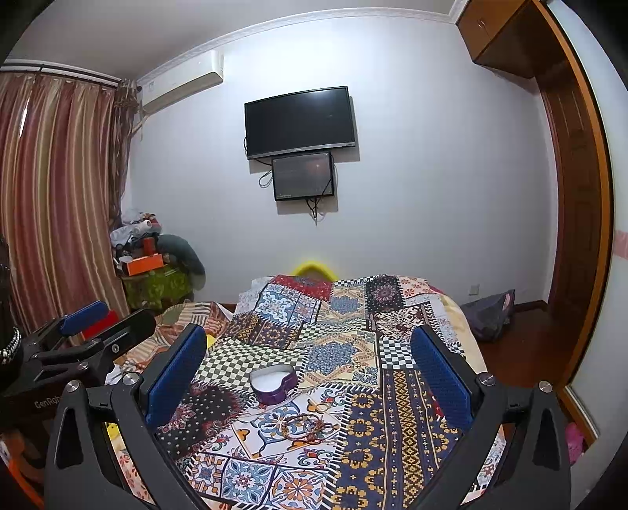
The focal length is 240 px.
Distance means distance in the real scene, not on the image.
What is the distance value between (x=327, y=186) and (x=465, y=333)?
1157mm

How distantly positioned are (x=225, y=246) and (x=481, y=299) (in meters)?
1.916

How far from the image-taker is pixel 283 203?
1607 mm

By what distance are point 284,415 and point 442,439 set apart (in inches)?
9.88

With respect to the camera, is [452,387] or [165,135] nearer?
[452,387]

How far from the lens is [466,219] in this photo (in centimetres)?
137.6

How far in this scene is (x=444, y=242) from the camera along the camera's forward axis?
1451 mm

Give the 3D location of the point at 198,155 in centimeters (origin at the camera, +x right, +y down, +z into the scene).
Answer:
(-84.2, -80.8, 163.8)

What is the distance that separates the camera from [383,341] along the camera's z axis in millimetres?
581

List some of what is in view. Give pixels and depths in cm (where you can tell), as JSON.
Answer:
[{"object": "box", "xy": [274, 383], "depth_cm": 42.6}, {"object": "patchwork quilt", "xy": [393, 412], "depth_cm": 32.5}, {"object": "striped curtain", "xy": [55, 196]}]

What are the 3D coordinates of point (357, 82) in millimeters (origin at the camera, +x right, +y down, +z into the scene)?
(350, -1202, 1297)

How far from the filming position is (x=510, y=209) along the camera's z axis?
1.273 m

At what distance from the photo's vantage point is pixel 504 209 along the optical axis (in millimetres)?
1288

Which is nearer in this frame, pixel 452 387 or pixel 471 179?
pixel 452 387

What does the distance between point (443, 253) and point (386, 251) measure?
411mm

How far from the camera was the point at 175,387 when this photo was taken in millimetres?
75

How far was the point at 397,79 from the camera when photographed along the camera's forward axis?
1.233 meters

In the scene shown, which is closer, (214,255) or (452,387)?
(452,387)
